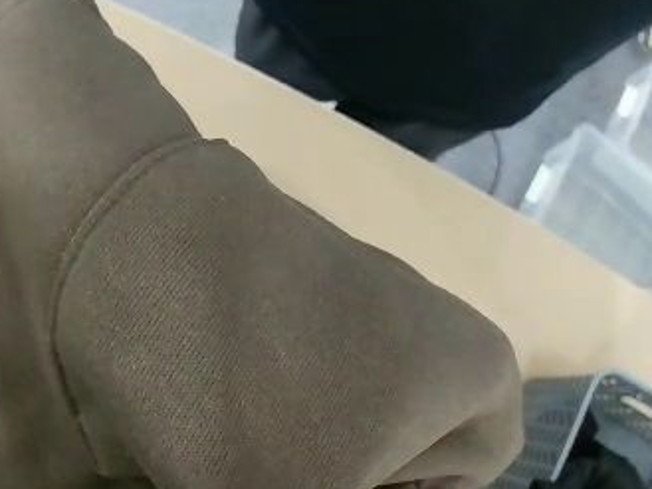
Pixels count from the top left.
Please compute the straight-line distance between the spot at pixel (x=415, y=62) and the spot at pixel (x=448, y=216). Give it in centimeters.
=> The spot at pixel (x=448, y=216) lies at a distance from the spot at pixel (x=415, y=62) of about 15.1 cm.
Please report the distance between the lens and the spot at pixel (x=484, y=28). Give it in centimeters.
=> Seen from the camera, the spot at pixel (x=484, y=28) lies at a depth of 57.0 cm.
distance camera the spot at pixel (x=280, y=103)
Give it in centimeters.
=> Judging by eye, the spot at pixel (x=280, y=103) is 65.9 cm from the camera.
